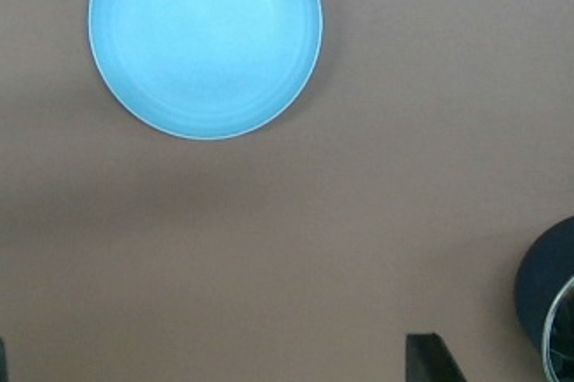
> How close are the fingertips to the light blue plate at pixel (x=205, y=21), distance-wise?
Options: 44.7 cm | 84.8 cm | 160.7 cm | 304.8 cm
44.7 cm
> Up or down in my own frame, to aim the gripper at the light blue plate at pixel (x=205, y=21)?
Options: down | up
up
